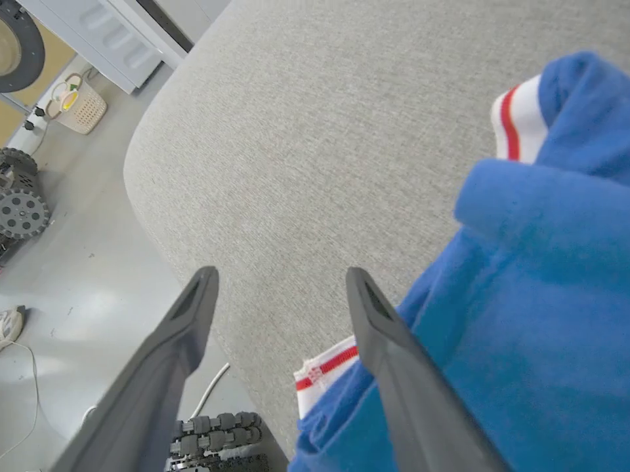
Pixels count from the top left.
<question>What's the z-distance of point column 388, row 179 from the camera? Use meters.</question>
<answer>0.18 meters</answer>
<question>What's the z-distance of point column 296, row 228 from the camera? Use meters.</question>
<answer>0.20 meters</answer>
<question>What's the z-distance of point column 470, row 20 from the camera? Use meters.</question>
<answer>0.19 meters</answer>
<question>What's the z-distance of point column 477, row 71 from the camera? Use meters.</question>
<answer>0.18 meters</answer>
